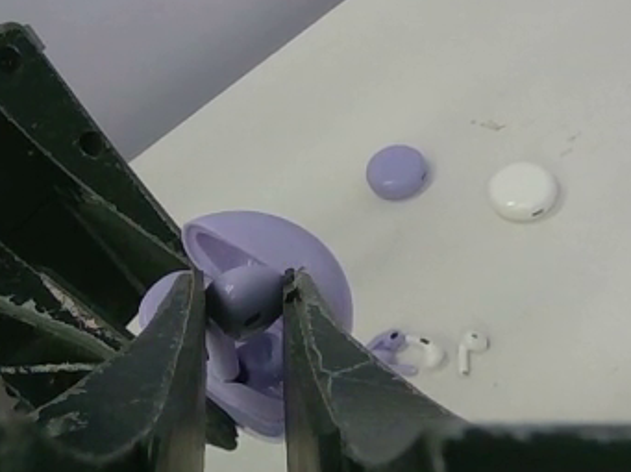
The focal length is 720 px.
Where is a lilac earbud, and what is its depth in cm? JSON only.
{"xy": [247, 293], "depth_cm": 14.2}
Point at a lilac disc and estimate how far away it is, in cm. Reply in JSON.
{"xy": [398, 169], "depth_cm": 58.8}
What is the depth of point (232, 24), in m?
0.805
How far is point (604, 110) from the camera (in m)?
0.570
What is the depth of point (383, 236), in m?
0.575
